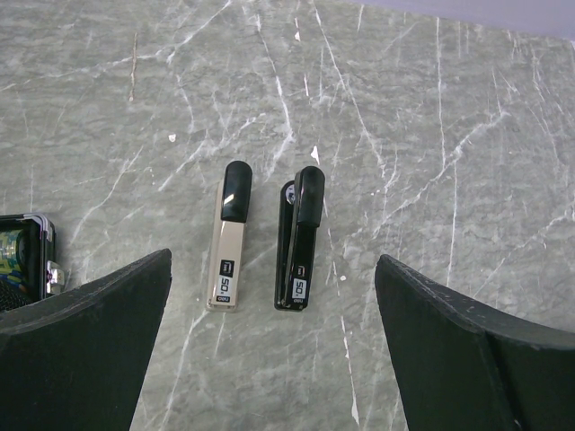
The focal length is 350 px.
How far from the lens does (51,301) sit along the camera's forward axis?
9.1 cm

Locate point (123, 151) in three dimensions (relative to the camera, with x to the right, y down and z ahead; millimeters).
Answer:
(-182, -74, 390)

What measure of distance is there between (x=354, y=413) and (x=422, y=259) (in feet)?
0.659

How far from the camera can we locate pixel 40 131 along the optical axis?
0.373 m

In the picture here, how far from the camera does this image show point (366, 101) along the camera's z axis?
509 mm

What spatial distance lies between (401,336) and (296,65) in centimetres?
46.1

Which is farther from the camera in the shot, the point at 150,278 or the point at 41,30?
the point at 41,30

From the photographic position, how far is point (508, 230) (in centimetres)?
50.0

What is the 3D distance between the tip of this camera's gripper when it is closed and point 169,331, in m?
0.241

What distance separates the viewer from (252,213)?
1.333 feet

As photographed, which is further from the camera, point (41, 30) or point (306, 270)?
point (41, 30)

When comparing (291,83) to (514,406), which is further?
(291,83)

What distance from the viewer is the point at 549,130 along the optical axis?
599mm

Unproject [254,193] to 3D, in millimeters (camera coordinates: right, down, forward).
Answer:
(-37, -29, 415)

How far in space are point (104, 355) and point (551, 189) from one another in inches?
26.01

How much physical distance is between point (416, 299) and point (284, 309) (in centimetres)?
28.3

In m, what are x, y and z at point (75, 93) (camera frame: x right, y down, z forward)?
(-0.241, -0.142, 0.398)

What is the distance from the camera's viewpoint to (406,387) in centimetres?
10.9

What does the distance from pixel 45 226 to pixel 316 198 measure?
0.253m

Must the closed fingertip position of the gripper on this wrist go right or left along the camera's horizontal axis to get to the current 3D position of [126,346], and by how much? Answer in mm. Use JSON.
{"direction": "left", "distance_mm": 44}

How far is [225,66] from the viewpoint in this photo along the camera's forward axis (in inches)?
18.26

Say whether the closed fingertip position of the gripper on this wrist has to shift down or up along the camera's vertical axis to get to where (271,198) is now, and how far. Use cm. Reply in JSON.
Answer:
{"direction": "up", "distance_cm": 4.0}

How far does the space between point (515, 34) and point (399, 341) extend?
2.577 ft

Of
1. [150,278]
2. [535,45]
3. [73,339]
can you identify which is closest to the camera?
[73,339]

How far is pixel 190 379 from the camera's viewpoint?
334 millimetres

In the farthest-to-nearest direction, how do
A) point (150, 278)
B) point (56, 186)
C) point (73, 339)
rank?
point (56, 186) → point (150, 278) → point (73, 339)

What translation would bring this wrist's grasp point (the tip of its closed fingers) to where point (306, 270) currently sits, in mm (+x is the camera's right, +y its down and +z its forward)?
(27, 36, 207)
